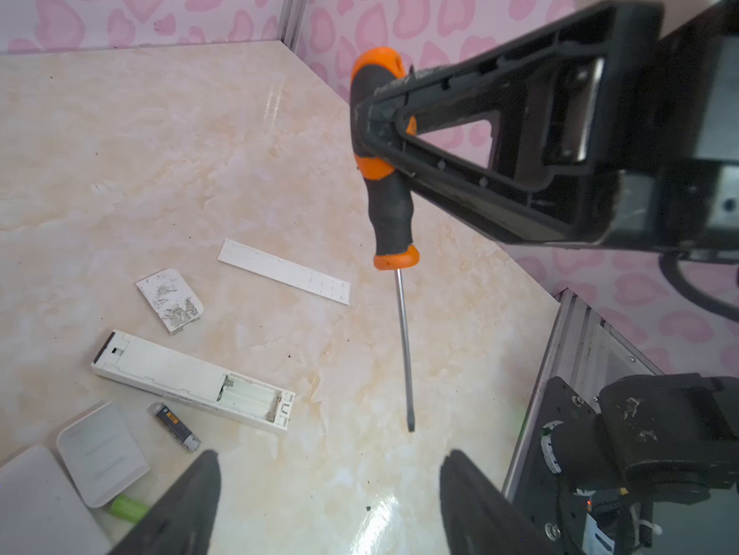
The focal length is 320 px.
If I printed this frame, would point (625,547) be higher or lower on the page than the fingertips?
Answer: In the frame, point (625,547) appears lower than the fingertips.
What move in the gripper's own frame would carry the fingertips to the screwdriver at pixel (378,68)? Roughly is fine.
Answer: Looks like 2 cm to the right, 10 cm up and 8 cm forward.
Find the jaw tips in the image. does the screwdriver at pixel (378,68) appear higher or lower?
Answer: The screwdriver at pixel (378,68) is higher in the image.
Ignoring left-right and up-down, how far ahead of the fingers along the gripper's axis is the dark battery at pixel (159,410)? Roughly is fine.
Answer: 12 cm from the fingertips.
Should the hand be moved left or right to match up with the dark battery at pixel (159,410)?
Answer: Left, no doubt.
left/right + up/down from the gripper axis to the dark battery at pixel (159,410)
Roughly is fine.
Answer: The alignment correction needed for the dark battery at pixel (159,410) in the gripper frame is 13 cm to the left and 10 cm down.
